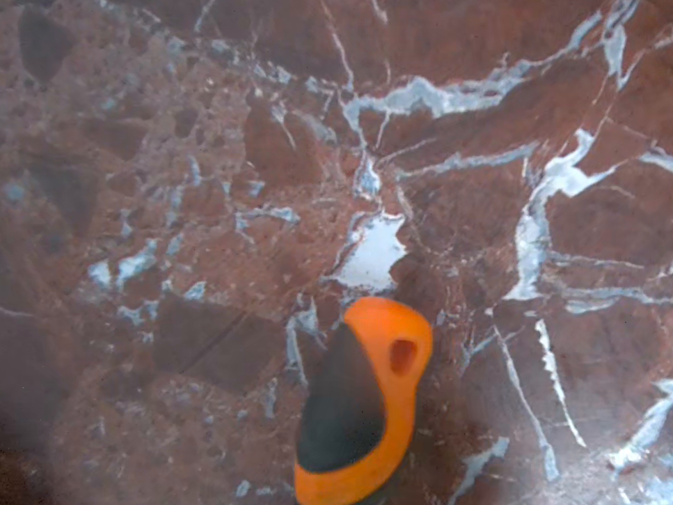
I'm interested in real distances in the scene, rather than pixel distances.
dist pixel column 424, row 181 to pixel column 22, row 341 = 11 centimetres
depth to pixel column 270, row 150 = 13 centimetres
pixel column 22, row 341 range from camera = 13 centimetres
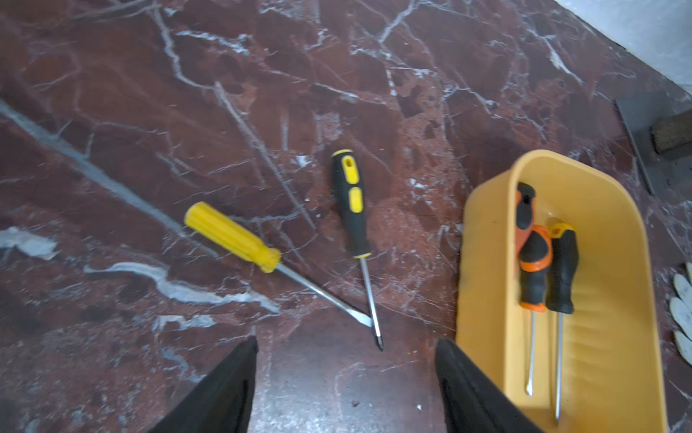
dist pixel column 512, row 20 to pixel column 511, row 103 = 12 centimetres
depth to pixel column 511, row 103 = 30 centimetres
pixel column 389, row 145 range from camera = 24 centimetres
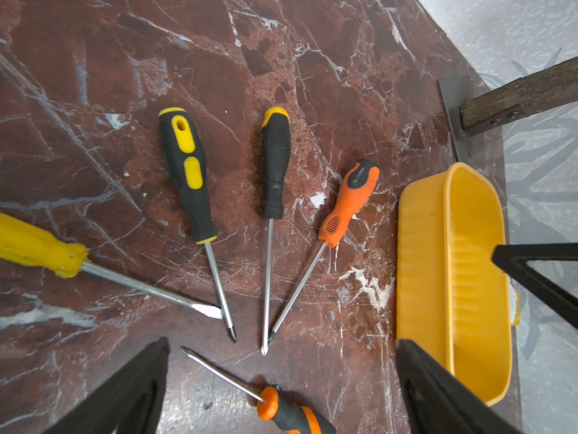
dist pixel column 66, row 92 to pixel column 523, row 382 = 86 centimetres
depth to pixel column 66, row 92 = 14 centimetres
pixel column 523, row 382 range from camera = 55 centimetres
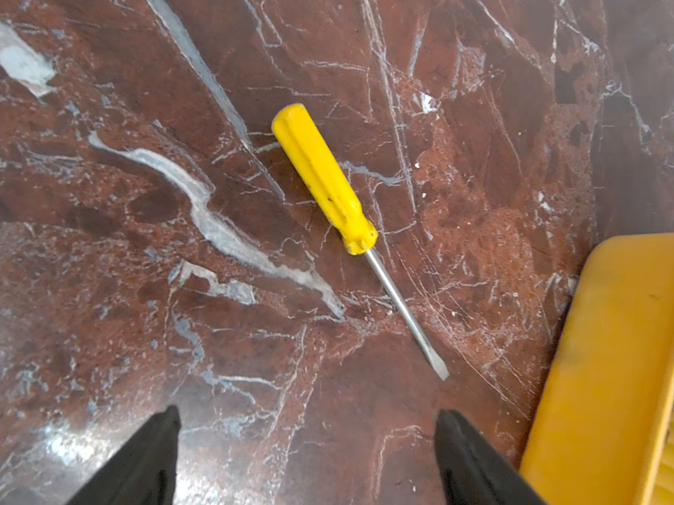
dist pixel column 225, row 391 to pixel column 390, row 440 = 9 centimetres
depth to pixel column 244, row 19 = 14 centimetres
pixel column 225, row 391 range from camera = 15 centimetres
